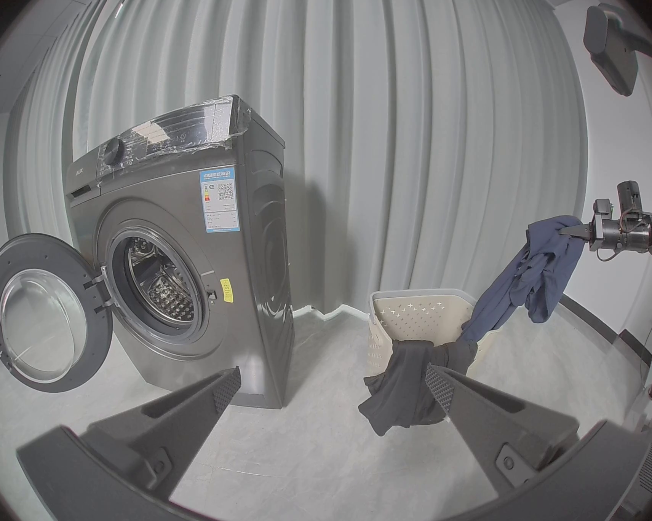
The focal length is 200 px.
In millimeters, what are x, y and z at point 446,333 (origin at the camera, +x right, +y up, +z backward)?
(470, -283, -664)

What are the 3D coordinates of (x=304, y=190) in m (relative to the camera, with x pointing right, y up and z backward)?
(-0.100, 0.325, -0.889)

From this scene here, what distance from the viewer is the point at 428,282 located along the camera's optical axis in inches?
40.38

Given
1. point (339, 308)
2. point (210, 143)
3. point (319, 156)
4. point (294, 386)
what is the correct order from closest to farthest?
point (210, 143) < point (294, 386) < point (319, 156) < point (339, 308)

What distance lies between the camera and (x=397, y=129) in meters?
0.781

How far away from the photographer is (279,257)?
59.9cm

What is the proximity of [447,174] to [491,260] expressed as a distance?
24.16 inches

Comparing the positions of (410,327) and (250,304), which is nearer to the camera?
(250,304)

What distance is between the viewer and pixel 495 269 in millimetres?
985

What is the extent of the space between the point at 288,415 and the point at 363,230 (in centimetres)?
82.5

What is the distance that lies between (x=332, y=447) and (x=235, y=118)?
822 mm

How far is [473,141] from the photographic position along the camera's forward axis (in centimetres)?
76.7

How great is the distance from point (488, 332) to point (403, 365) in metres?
0.262

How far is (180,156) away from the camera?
0.277 m

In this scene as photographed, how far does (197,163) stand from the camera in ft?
0.937

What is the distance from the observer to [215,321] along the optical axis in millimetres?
410

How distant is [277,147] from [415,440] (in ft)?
3.236

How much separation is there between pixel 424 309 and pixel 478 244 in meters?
0.601

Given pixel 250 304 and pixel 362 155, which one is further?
pixel 362 155

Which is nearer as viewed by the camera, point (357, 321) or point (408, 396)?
point (408, 396)

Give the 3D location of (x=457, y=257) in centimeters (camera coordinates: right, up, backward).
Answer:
(74.4, 2.6, -99.4)

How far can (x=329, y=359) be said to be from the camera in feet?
2.566

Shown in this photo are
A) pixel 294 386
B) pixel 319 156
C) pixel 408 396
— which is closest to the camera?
pixel 408 396
